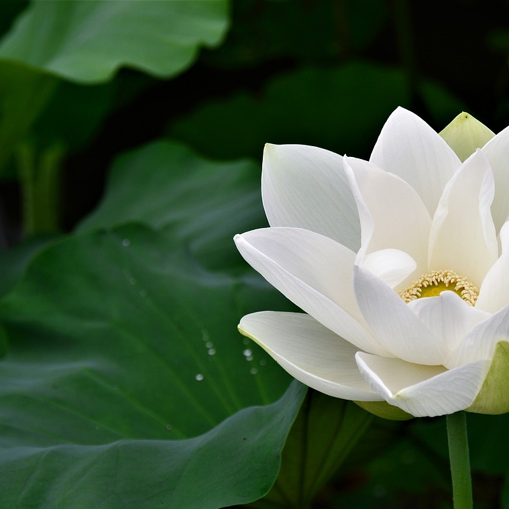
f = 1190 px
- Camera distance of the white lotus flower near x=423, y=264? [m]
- Its depth is about 0.658 m.
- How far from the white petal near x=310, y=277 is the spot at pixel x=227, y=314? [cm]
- Estimated: 21.7 cm.
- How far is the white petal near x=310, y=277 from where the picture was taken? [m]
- About 0.624 m.
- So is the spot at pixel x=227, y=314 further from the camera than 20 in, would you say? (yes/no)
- Yes
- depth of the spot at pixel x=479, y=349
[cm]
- The camera is 57.8 cm from the spot at pixel x=479, y=349.
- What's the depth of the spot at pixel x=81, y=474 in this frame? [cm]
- Depth: 67.4 cm.
